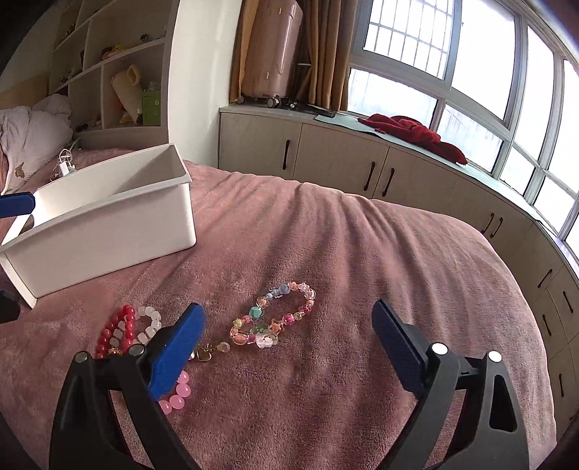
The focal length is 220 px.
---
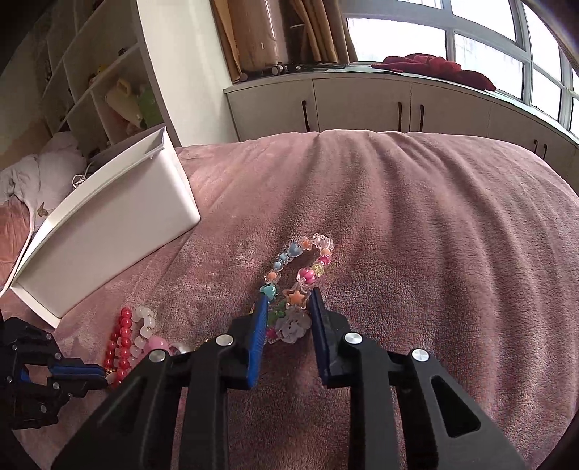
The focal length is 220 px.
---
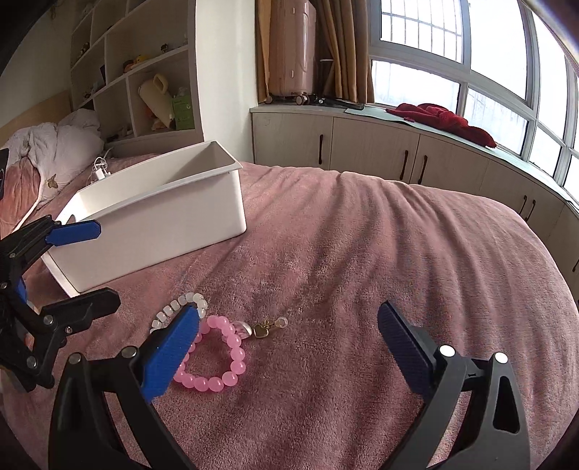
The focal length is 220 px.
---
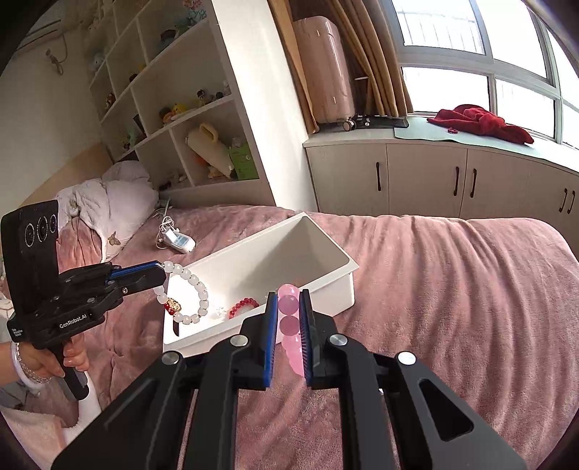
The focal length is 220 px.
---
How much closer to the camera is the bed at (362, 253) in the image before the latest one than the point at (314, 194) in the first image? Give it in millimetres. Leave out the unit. 166
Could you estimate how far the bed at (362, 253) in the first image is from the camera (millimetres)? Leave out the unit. 276
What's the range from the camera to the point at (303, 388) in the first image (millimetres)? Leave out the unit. 147
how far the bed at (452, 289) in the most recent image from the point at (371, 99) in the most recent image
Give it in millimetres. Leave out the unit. 1081
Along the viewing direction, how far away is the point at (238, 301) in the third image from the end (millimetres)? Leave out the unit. 151
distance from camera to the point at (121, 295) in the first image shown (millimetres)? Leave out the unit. 192
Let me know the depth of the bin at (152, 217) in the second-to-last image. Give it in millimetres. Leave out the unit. 216
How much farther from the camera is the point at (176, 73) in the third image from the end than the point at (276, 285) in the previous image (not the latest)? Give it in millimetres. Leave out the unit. 255
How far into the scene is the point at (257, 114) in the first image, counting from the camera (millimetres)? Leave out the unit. 792
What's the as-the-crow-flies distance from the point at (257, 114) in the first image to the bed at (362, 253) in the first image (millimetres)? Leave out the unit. 769
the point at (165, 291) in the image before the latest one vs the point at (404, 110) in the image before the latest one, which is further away point at (404, 110) in the image before the latest one
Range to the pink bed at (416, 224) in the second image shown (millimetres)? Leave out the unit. 150
